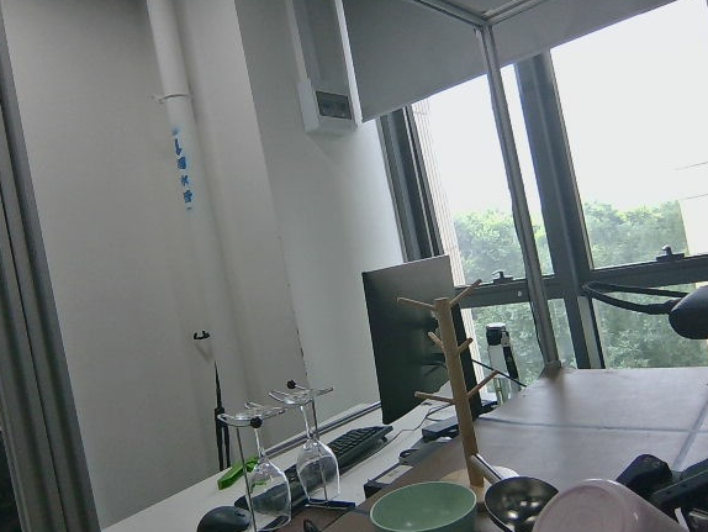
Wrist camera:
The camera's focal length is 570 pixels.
- How far is the spot at pixel [180, 441] from me, looking through this camera?
1: 17.5 feet 2: 9.4 feet
- 2: 9.4 feet
- I want the one farther from the camera, the spot at pixel [406, 482] or the spot at pixel [214, 337].
1: the spot at pixel [214, 337] 2: the spot at pixel [406, 482]
- 1: the spot at pixel [214, 337]
- the spot at pixel [387, 389] further from lens than the spot at pixel [326, 95]
1: Yes 2: No
- 2: No
